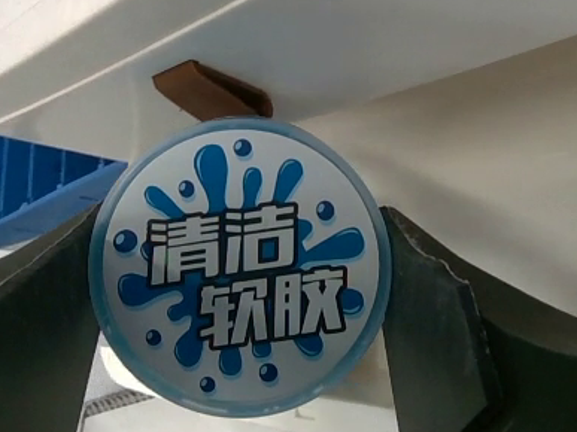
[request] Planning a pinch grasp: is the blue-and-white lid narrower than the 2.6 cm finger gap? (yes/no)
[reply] no
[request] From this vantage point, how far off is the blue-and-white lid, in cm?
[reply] 11.6
